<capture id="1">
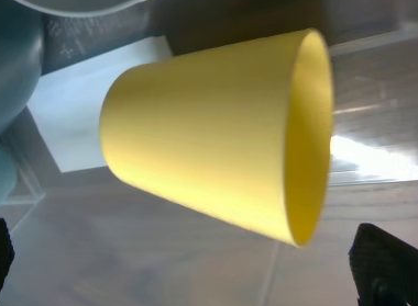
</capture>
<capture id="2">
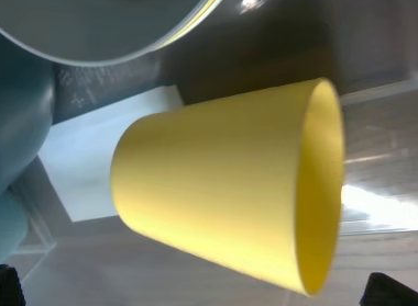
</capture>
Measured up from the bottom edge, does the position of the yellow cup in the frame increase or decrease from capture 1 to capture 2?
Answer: Decrease
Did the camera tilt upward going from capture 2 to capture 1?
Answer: No
